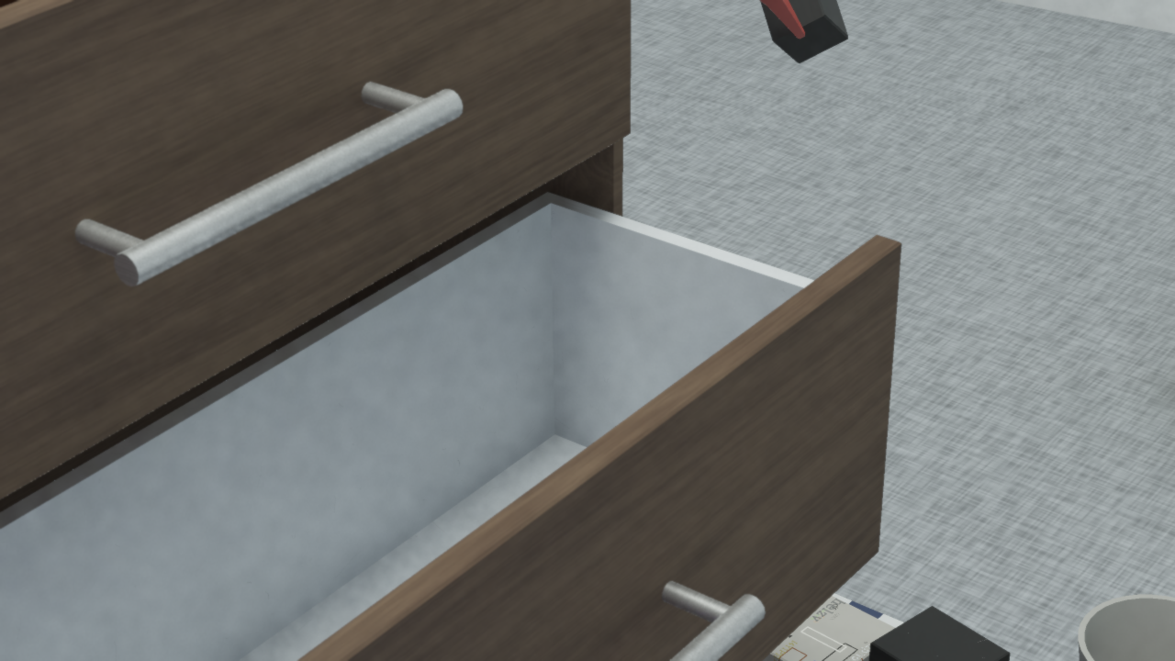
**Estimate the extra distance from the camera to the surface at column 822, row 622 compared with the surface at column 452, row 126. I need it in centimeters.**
approximately 30.7 centimeters

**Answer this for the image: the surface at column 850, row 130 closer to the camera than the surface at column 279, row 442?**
no

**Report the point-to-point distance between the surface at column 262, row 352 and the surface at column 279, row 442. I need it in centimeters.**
approximately 20.2 centimeters

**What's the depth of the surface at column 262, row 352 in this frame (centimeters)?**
approximately 104.4 centimeters

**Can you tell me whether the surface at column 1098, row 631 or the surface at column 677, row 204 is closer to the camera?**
the surface at column 1098, row 631

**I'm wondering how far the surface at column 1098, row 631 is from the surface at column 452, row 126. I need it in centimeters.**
approximately 43.9 centimeters

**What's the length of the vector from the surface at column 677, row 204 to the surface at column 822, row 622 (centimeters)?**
approximately 239.4 centimeters

